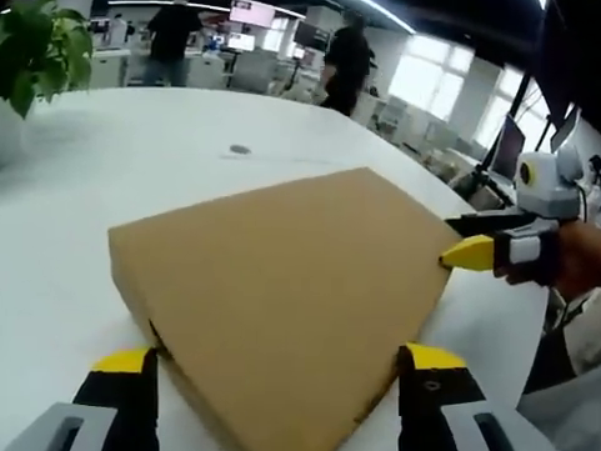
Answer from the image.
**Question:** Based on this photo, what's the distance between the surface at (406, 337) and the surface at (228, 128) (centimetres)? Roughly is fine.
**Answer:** About 57 centimetres.

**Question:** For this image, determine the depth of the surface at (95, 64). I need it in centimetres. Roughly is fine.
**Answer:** About 173 centimetres.

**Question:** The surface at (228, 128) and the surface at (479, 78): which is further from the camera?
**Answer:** The surface at (479, 78).

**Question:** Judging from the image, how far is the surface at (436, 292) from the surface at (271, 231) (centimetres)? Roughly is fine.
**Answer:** About 13 centimetres.

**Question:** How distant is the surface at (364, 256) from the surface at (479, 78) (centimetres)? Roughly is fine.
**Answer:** About 540 centimetres.

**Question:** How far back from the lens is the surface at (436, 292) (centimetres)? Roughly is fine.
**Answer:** About 17 centimetres.

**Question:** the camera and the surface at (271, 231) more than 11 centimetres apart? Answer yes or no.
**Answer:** Yes.

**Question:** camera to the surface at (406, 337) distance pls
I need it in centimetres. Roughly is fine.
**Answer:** About 13 centimetres.

